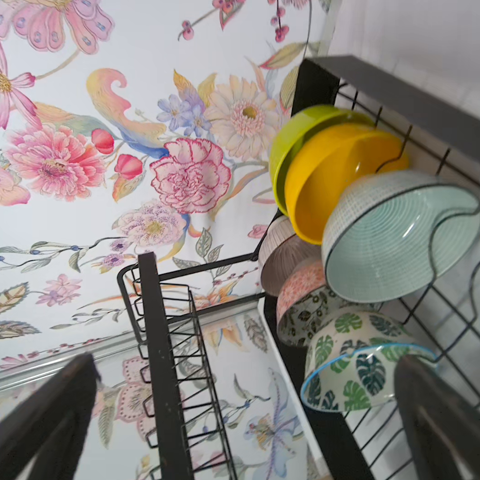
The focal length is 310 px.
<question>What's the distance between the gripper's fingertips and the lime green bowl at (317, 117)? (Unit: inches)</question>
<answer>8.3</answer>
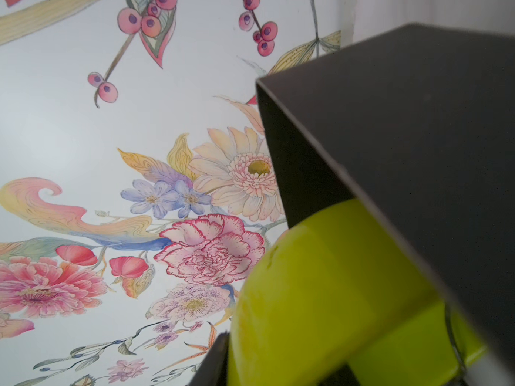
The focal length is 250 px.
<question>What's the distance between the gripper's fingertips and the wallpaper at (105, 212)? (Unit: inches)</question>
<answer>8.5</answer>
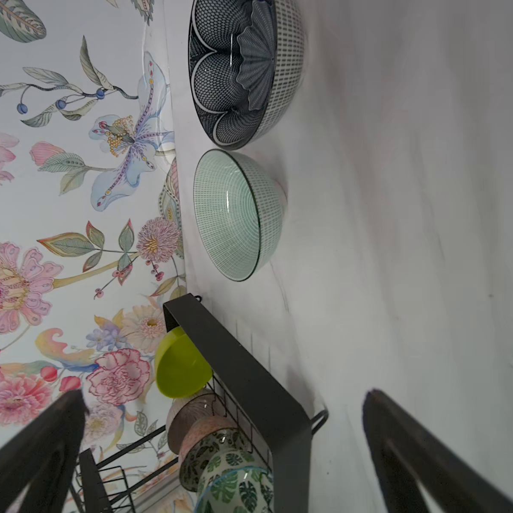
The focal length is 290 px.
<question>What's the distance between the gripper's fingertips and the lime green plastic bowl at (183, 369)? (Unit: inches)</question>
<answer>16.5</answer>
